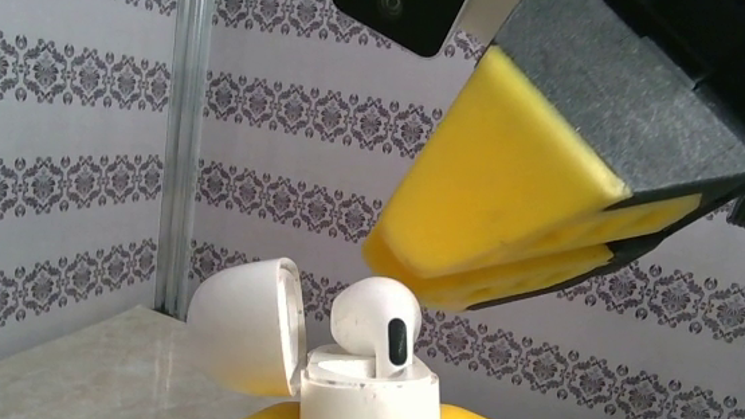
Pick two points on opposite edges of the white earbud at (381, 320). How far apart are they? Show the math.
Physical span ≈ 1.3 cm
Edge pixels: (354, 355), (407, 288)
Apparent span = √((407 - 354)² + (355 - 288)²) = 85 px
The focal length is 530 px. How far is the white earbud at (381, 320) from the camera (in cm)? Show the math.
Depth = focal length · physical span / apparent span = 530 · 1.3 / 85 = 8.1 cm
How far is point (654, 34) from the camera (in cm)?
11.6
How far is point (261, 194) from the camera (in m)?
0.802
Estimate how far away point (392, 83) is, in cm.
69.8
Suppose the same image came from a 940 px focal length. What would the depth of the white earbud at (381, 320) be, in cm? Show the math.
Depth = focal length · physical span / apparent span = 940 · 1.3 / 85 = 14.4 cm
